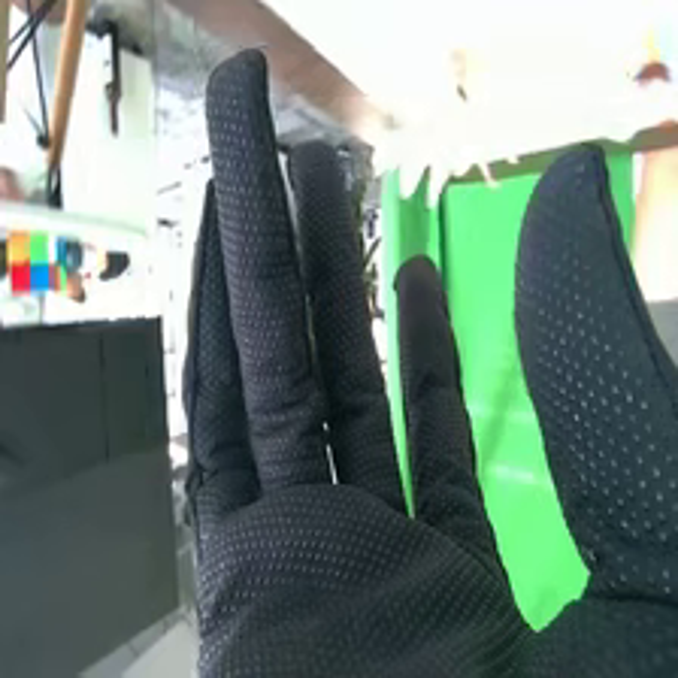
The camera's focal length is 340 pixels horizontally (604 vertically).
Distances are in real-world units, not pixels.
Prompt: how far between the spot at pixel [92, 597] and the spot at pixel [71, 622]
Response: 1.3 inches.

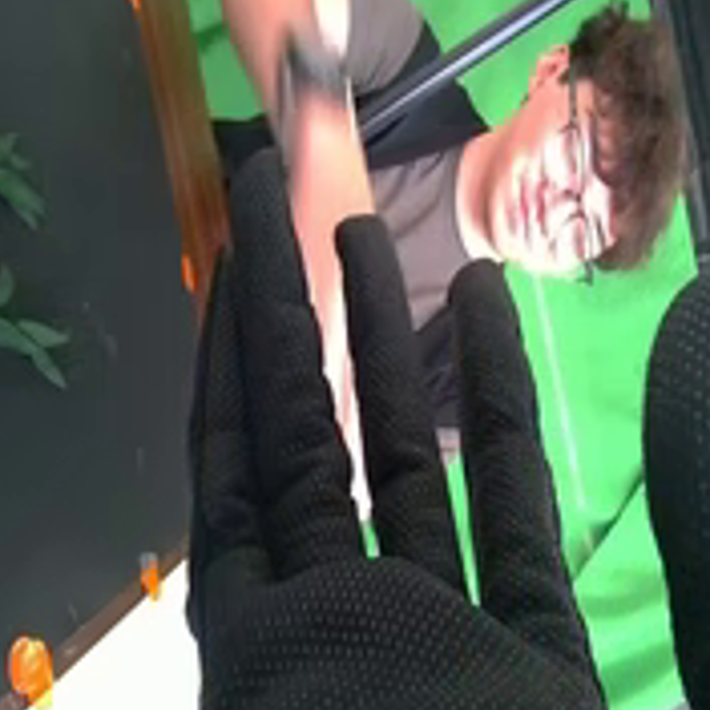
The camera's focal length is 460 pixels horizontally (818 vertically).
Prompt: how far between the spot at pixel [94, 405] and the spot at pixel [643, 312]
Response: 60.7 inches.

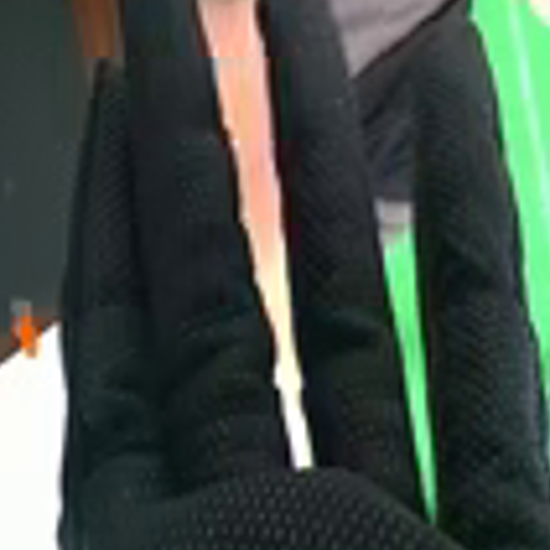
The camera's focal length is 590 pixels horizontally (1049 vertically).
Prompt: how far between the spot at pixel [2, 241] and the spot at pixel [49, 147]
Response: 2.8 inches.

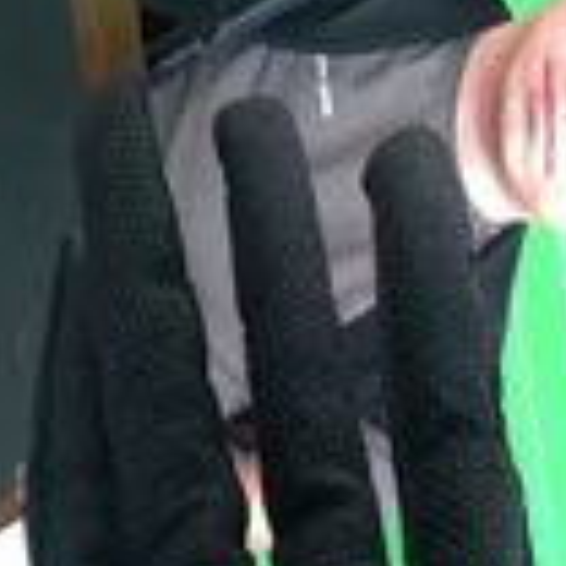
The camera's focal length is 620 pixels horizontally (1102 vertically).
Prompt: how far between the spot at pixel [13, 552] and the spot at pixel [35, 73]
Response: 6.6 inches.

